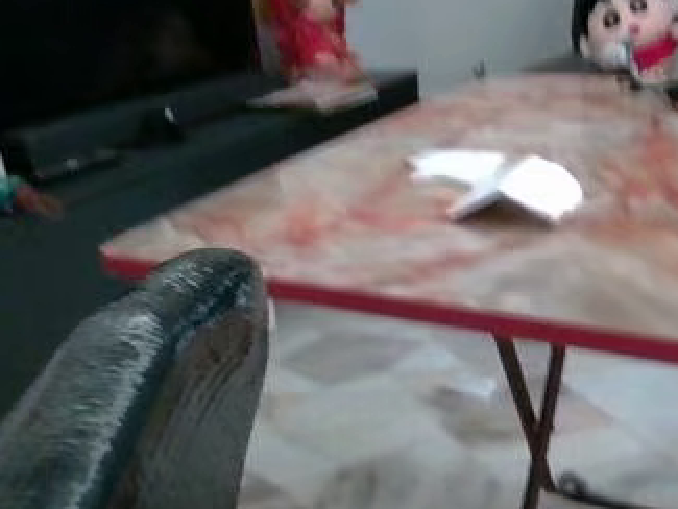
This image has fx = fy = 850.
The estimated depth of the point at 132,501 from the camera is 6cm.
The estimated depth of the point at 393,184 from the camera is 81cm.
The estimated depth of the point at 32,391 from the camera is 7cm.
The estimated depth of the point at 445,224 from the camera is 69cm.
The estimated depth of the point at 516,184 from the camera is 68cm.
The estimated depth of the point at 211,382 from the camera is 8cm.
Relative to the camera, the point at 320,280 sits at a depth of 61cm.
